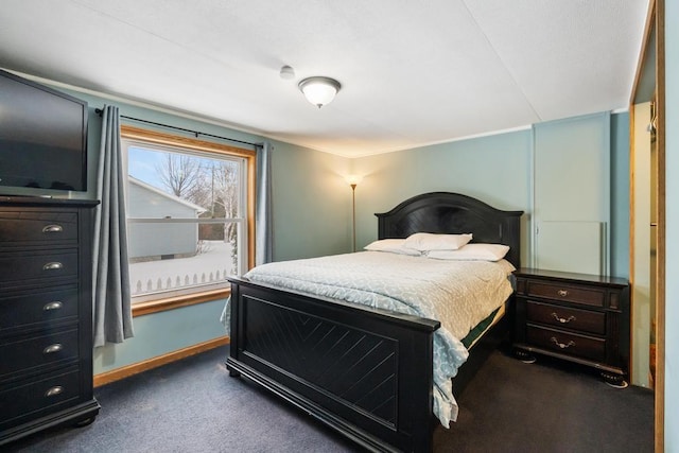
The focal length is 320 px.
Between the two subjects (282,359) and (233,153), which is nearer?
(282,359)

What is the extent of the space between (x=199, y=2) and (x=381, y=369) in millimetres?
2025

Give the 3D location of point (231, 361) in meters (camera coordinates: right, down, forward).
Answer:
(-0.87, 1.09, 2.58)

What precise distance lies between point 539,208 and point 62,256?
3946mm

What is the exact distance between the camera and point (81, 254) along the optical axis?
6.65ft

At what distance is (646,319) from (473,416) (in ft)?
5.55

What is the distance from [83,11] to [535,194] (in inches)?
147

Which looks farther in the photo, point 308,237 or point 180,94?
point 308,237

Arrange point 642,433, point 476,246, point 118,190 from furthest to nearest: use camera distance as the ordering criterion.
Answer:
point 476,246 > point 118,190 > point 642,433

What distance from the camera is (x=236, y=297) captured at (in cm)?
263

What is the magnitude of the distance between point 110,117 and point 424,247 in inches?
120

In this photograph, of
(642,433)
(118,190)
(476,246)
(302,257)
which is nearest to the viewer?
(642,433)

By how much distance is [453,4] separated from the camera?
4.90 feet

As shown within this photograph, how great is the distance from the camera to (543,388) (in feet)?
7.89

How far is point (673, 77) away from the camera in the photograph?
103 cm

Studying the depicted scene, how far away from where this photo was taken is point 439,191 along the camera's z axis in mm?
3975

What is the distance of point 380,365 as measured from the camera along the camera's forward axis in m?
1.73

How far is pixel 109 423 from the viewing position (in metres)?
2.01

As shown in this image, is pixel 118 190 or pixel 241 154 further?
pixel 241 154

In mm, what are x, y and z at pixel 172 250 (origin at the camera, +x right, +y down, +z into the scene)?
(-1616, 236, 3086)

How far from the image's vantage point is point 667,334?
1084 mm

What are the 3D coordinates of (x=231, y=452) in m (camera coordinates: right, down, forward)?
(-0.60, 1.25, 1.76)

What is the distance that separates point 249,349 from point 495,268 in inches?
85.4
